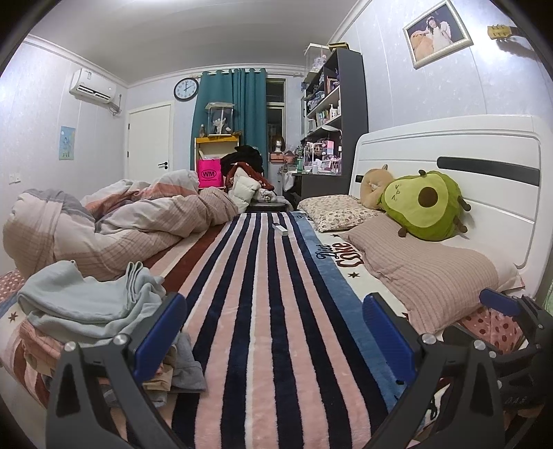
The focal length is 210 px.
Operator: how far apart the rumpled duvet at x=114, y=225 and the spot at x=280, y=229
Give it in mm. Answer in JSON.
Robot: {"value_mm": 764}
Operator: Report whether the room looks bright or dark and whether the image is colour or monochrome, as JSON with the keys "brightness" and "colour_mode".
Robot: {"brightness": "bright", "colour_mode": "colour"}
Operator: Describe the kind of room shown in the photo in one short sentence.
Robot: It is a bedroom with a large bed in the foreground.
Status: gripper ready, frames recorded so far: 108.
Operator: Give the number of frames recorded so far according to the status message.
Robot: 108 frames
Operator: From where this photo was taken, how far away is the rumpled duvet at x=114, y=225? Give it in mm. Answer in JSON.
Robot: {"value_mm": 619}
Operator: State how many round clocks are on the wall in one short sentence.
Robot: There is one round clock on the wall.
Operator: Using depth, how far is pixel x=136, y=139 from pixel x=286, y=77? Give it in mm. Answer in JSON.
Robot: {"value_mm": 2627}
Operator: The striped bed blanket at x=277, y=311 is how far from the camera? Give it in mm. Answer in JSON.
Robot: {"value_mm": 461}
